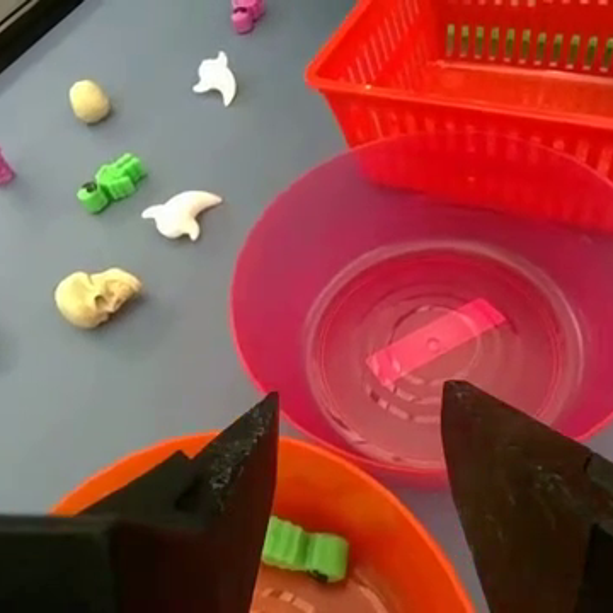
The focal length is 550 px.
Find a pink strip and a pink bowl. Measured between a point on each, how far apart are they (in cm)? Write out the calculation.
Pink strip: pixel (464, 324), depth ≈ 19.3 cm
Pink bowl: pixel (452, 257), depth ≈ 20.8 cm
Difference in the image plane ≈ 2.5 cm
Depth difference = 20.8 - 19.3 = 1.5 cm
Straight-line distance = sqrt(difference in the image plane^2 + depth difference^2) = sqrt(2.5^2 + 1.5^2) = 2.9 cm
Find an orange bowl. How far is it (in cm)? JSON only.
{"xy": [334, 501], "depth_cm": 14.3}
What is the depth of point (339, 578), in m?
0.150
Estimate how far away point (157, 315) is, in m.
0.229
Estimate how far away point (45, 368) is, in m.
0.226
